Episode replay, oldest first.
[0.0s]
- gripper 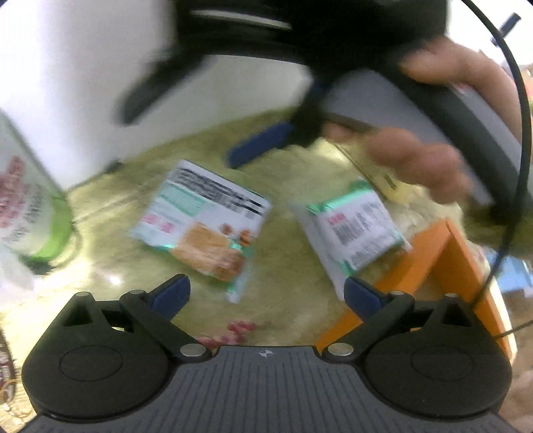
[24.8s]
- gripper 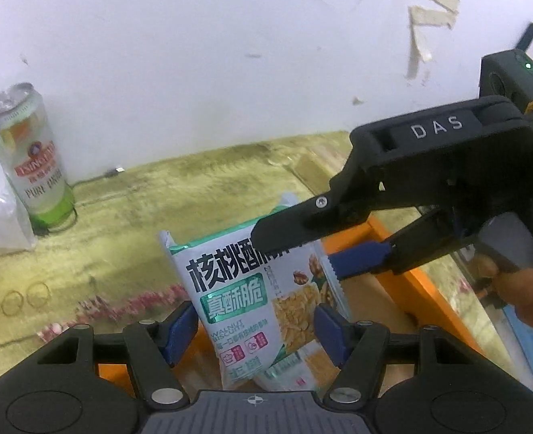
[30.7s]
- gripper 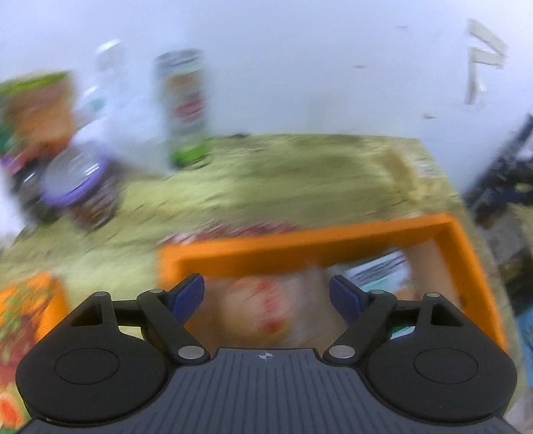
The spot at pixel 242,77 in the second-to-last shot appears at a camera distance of 361 millimetres.
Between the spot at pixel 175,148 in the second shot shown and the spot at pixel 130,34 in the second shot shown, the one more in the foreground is the spot at pixel 130,34 in the second shot shown.
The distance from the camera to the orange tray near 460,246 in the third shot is 287 millimetres.
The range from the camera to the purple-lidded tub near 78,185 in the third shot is 239 millimetres.
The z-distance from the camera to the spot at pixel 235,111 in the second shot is 401 millimetres.
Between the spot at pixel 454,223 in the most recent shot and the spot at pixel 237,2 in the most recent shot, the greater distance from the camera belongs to the spot at pixel 454,223 in the most recent shot.
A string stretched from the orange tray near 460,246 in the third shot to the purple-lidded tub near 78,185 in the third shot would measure 511 millimetres.
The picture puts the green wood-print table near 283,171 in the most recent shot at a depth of 392 millimetres.
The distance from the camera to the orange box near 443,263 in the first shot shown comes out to 233 millimetres.
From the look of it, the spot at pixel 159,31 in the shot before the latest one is 259 millimetres from the camera.
